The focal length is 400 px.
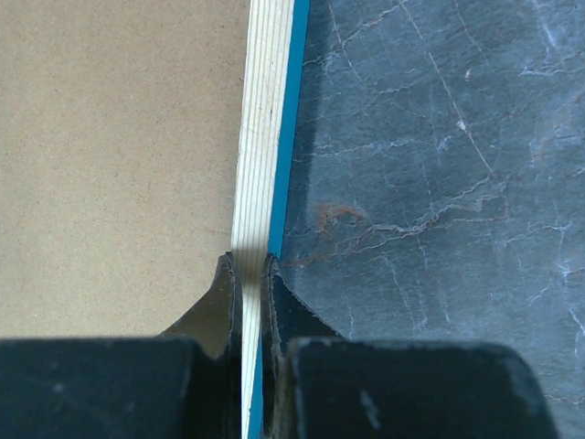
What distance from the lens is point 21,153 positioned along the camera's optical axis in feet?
0.596

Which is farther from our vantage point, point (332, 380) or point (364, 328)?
point (364, 328)

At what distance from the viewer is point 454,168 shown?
14.3 cm

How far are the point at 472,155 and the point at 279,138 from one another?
6.7 cm

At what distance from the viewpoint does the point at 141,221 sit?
169 millimetres

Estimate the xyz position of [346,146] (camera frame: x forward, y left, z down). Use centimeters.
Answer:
(15.0, -2.0, -2.7)

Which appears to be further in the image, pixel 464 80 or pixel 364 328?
pixel 364 328

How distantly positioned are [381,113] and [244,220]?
62mm

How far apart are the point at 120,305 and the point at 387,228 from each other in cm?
12.4

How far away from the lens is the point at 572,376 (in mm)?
148

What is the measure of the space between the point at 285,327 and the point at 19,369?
56mm

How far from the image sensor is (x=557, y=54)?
0.425 ft

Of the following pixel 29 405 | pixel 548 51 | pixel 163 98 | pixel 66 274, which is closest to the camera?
pixel 29 405

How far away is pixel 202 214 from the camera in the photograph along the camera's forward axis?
0.161 m

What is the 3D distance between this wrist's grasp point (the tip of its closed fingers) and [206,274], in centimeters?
2.8

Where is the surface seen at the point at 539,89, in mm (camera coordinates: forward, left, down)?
(132, -78, -42)

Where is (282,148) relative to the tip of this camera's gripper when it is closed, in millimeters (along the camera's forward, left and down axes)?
(0, -11, -44)

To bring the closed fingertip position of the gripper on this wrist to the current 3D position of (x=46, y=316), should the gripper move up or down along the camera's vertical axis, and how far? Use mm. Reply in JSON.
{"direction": "down", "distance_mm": 32}

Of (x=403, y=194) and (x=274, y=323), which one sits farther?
(x=403, y=194)

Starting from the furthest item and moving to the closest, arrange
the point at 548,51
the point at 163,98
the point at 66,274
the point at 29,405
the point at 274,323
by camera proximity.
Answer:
1. the point at 66,274
2. the point at 163,98
3. the point at 548,51
4. the point at 274,323
5. the point at 29,405

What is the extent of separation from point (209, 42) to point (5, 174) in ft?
0.417

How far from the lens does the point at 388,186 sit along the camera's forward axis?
0.490 feet

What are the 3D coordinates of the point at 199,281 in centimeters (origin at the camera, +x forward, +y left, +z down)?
(16.5, 4.0, 2.6)

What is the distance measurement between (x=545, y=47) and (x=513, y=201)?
0.161 ft

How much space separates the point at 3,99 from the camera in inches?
7.04

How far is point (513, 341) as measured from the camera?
0.150 metres

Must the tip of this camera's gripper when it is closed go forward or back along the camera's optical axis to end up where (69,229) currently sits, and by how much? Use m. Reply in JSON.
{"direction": "forward", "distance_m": 0.033}
